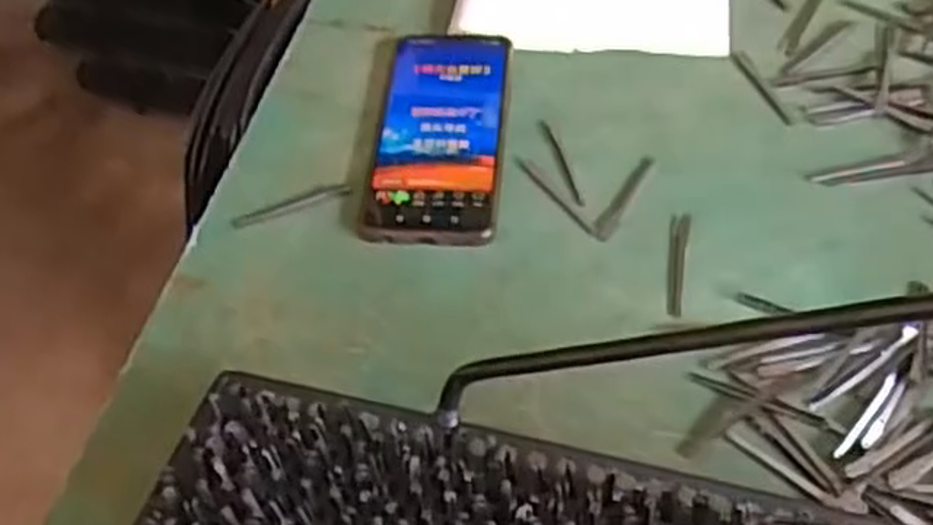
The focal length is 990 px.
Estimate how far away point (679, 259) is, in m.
0.517
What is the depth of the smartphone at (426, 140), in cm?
58.3
